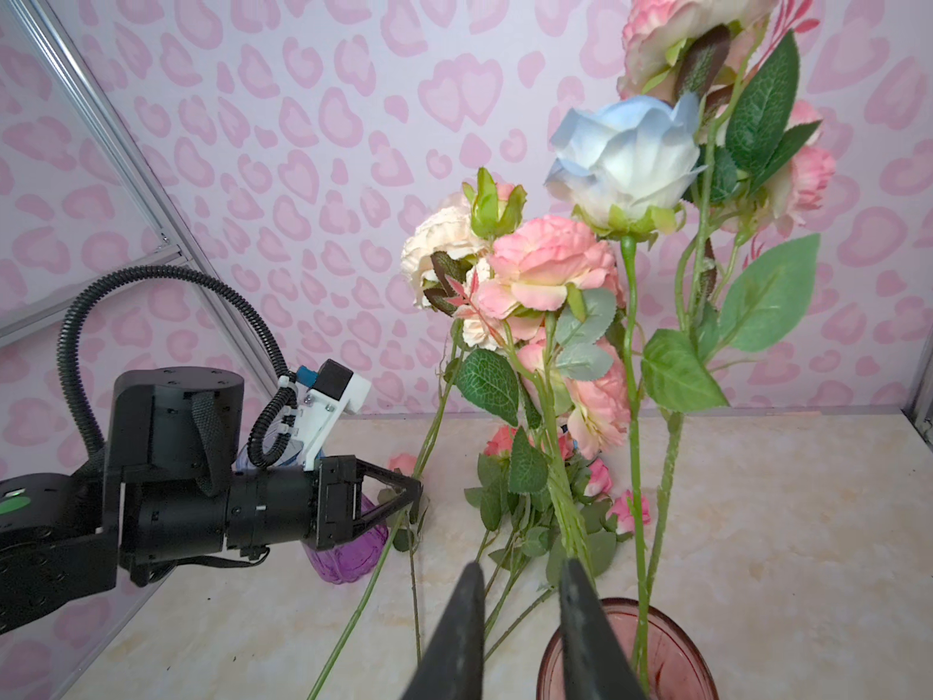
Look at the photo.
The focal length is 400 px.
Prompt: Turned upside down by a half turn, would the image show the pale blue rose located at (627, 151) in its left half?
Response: yes

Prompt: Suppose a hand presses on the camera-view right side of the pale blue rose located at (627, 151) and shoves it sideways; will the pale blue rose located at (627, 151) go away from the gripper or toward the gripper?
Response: toward the gripper

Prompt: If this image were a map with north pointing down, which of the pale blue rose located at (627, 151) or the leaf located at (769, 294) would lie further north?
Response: the leaf

